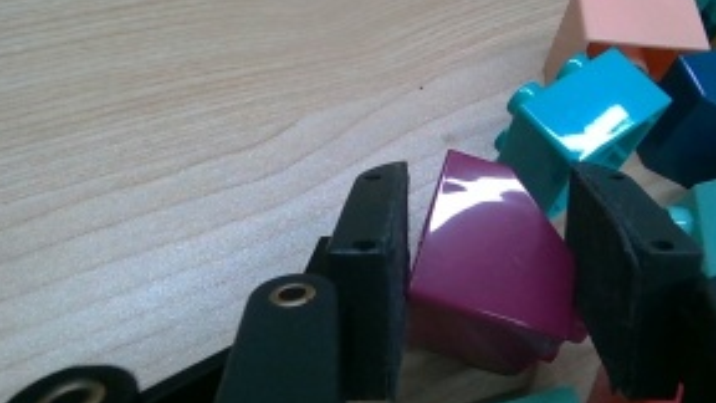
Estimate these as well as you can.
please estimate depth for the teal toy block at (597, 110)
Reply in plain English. It's roughly 4.6 inches from the lens.
